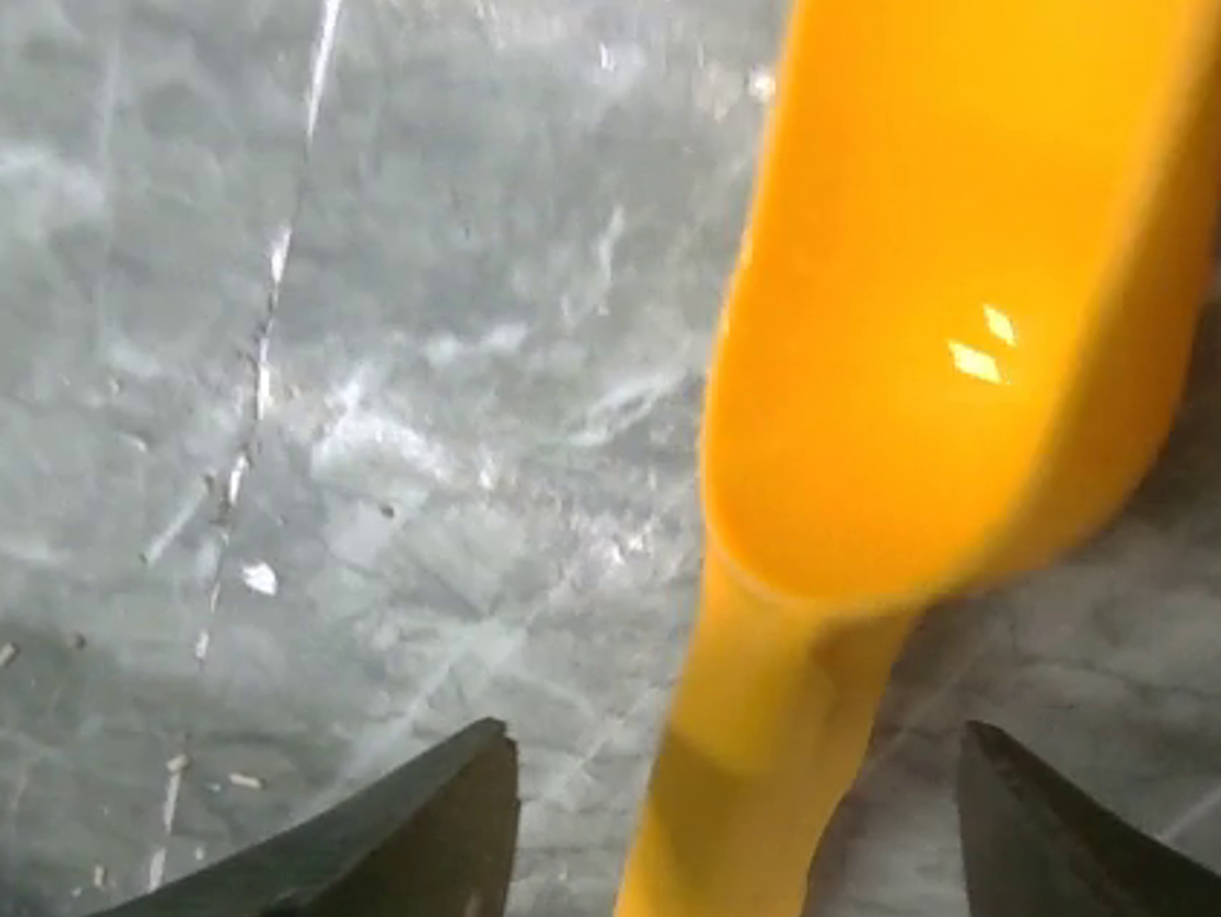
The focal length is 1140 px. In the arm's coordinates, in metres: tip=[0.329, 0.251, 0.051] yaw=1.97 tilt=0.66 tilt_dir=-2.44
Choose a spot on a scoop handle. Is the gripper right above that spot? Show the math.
Scoop handle: at (782, 687)
Going straight down, the gripper lands at: (733, 751)
Gap right in the image ≈ 0.008 m
Gap up in the image ≈ 0.011 m
Image right, in the arm's axes = (cos(yaw), sin(yaw)) = (cos(1.97), sin(1.97)) = (-0.389, 0.921)
Image up, in the arm's axes = (-sin(yaw), cos(yaw)) = (-0.921, -0.389)
Move = gap right × image right + gap up × image up = 0.008 × (-0.389, 0.921) + 0.011 × (-0.921, -0.389) = (-0.013, 0.003) m
Goal = tip + move = (0.329, 0.251) + (-0.013, 0.003) = (0.316, 0.254) m
Length of the move = √((-0.013)² + 0.003²) = 0.013 m
Lined up (within 0.02 m)? 0.013 < 0.02, so yes
